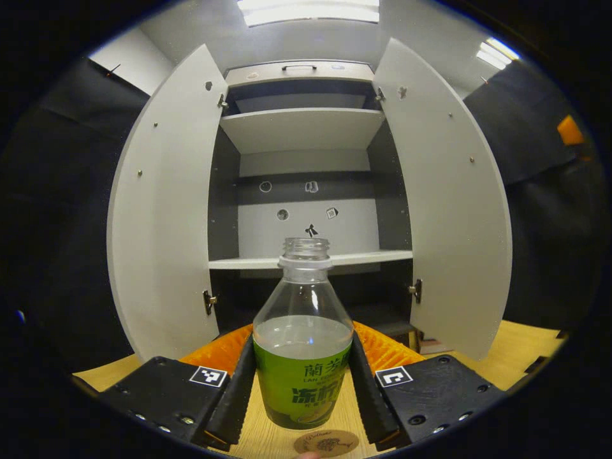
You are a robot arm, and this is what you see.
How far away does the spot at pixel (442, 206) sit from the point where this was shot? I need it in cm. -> About 29.8 cm.
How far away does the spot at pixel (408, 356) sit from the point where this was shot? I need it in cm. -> About 8.1 cm.
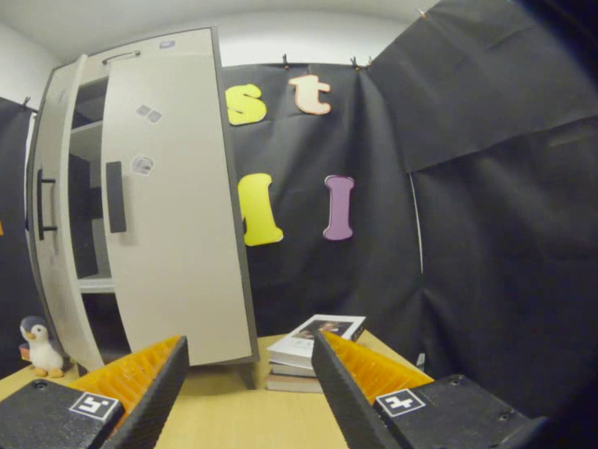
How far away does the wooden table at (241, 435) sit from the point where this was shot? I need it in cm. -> About 39.0 cm.
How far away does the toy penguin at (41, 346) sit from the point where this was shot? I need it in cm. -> About 42.3 cm.
